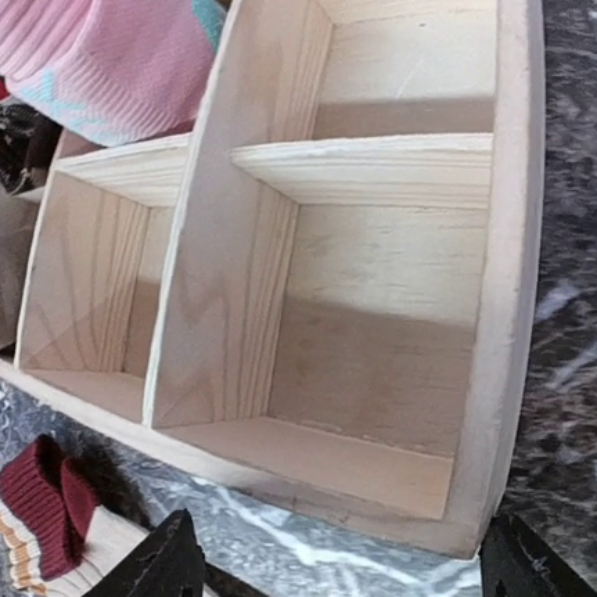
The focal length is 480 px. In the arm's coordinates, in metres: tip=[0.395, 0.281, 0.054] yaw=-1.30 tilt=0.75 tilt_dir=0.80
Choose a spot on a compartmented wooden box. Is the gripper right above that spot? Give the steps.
Compartmented wooden box: pixel (279, 297)
Going straight down, the gripper lands at: (405, 498)
Offset right in the image: about -0.036 m
Offset up in the image: about 0.061 m
Image right, in the arm's axes = (cos(yaw), sin(yaw)) = (cos(-1.30), sin(-1.30)) = (0.267, -0.964)
Image up, in the arm's axes = (-sin(yaw), cos(yaw)) = (0.964, 0.267)
Move = offset right * image right + offset up * image up = -0.036 * (0.267, -0.964) + 0.061 * (0.964, 0.267) = (0.049, 0.051) m
Goal = tip + move = (0.395, 0.281) + (0.049, 0.051) = (0.444, 0.332) m
Distance to move = sqrt(0.049^2 + 0.051^2) = 0.071 m
Lined up (within 0.02 m)? 0.071 >= 0.02, so no
